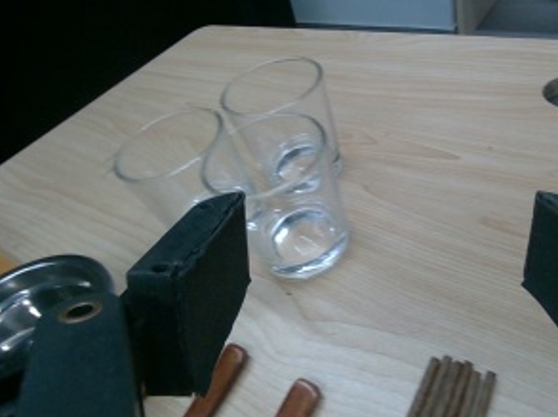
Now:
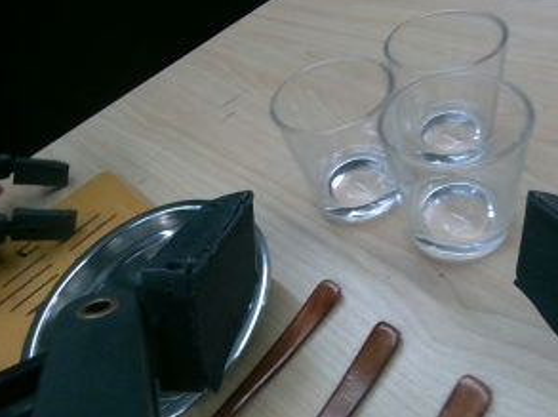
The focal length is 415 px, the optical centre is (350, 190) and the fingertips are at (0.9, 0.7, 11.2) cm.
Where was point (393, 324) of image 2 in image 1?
[241, 344]
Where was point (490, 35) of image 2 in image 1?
[308, 76]
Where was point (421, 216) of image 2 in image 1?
[273, 242]
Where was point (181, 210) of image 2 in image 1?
[41, 267]
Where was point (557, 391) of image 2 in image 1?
[375, 379]
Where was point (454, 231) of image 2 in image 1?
[303, 252]
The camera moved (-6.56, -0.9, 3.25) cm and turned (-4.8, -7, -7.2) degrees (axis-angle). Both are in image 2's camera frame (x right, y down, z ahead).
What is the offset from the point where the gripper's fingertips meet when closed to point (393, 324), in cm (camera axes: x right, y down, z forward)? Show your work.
In image 1: (241, 344)
Lens distortion: small
Corrected for the turn = (241, 344) rotated by (4.8, 7, 7.2) degrees = (280, 291)
Parallax in x = 280 - 393 = -113 px
Pixels from centre = 280 - 350 = -70 px
Depth = (focal length * move right - pixels from centre * move ahead) / parallax = (415 * (-6.56) - (-70) * 3.25) / (-113) = (-2722.4 - (-227.5)) / (-113) = -2494.9 / (-113) = 22.1 cm
Right of the camera = (x - centre x) * depth / focal length = (393 - 350) * 22.1 / 415 = 2.3 cm
Down from the camera = (y - centre y) * depth / focal length = (324 - 190) * 22.1 / 415 = 7.1 cm
Offset = (right, down, depth) - fingertips = (2.3, 7.1, 22.1) - (0.9, 0.7, 11.2) = (1.4, 6.4, 10.9) cm
Would the fingertips close on that exact spot? no
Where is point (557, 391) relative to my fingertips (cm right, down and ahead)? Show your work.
In image 1: (375, 379)
Lens distortion: small
Corrected for the turn = (375, 379) rotated by (4.8, 7, 7.2) degrees = (403, 345)
Parallax in x = 403 - 557 = -154 px
Pixels from centre = 403 - 350 = 53 px
Depth = (focal length * move right - pixels from centre * move ahead) / parallax = (415 * (-6.56) - 53 * 3.25) / (-154) = (-2722.4 - 172.25) / (-154) = -2894.65 / (-154) = 18.8 cm
Right of the camera = (x - centre x) * depth / focal length = (557 - 350) * 18.8 / 415 = 9.4 cm
Down from the camera = (y - centre y) * depth / focal length = (391 - 190) * 18.8 / 415 = 9.1 cm
Offset = (right, down, depth) - fingertips = (9.4, 9.1, 18.8) - (0.9, 0.7, 11.2) = (8.5, 8.4, 7.6) cm
Would the fingertips close on that exact spot? no
